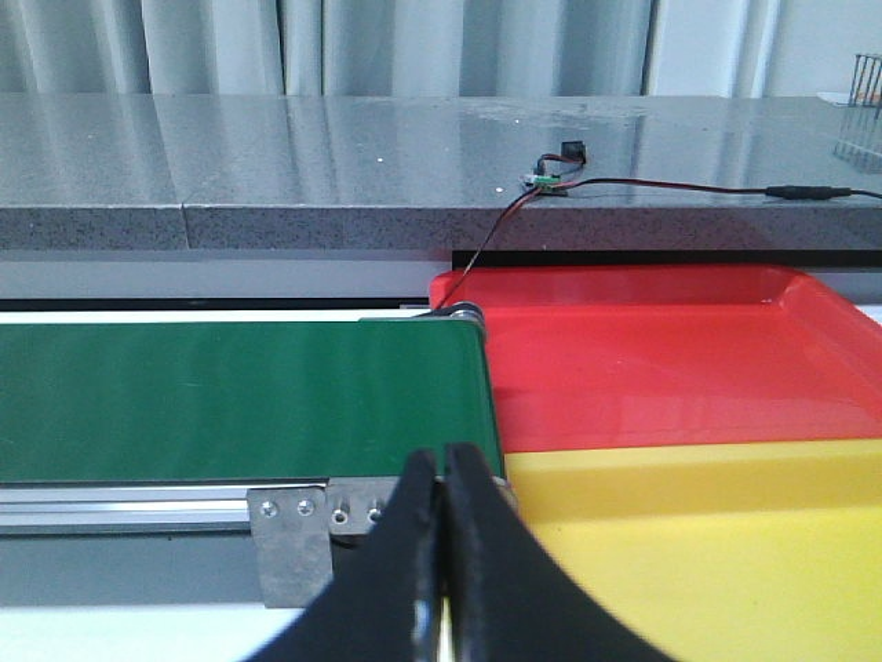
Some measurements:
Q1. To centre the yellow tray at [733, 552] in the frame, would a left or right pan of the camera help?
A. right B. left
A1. A. right

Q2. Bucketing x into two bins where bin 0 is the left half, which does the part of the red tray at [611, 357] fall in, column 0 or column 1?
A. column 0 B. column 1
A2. B. column 1

